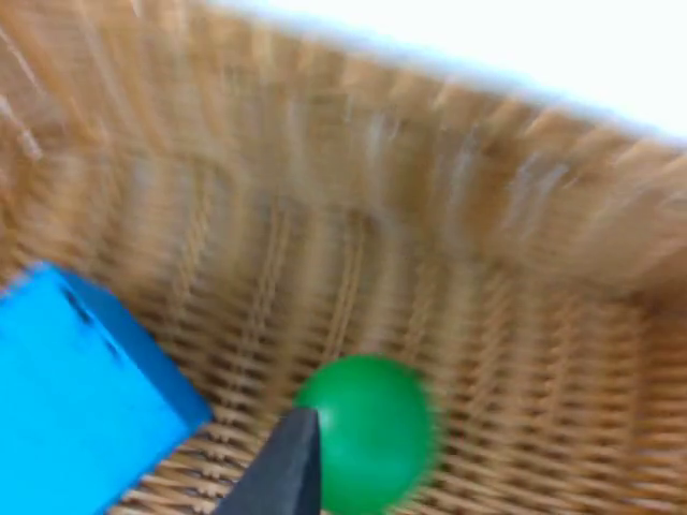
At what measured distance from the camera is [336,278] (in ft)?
0.709

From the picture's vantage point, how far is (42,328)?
0.502 ft

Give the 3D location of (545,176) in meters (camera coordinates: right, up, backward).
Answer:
(0.053, 0.026, -0.171)

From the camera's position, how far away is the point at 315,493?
0.102m

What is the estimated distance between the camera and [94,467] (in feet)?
0.495

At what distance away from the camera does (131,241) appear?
215mm

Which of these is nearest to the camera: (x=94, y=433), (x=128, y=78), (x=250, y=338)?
(x=94, y=433)

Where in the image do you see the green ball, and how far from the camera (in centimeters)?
[370,430], 16.8 centimeters

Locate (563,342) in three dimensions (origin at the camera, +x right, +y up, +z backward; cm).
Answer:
(7.3, -2.2, -21.7)

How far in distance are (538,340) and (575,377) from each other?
17 millimetres

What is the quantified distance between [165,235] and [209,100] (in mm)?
53

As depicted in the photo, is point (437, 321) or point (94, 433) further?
point (437, 321)

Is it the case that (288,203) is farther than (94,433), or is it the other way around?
(288,203)

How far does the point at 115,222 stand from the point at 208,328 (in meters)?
0.047

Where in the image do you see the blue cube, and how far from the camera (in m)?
[75, 398], 0.151 m

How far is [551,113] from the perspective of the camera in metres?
0.163

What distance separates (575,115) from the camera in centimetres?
16.3

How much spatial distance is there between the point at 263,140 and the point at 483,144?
0.065 meters

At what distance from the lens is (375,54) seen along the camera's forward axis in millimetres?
163
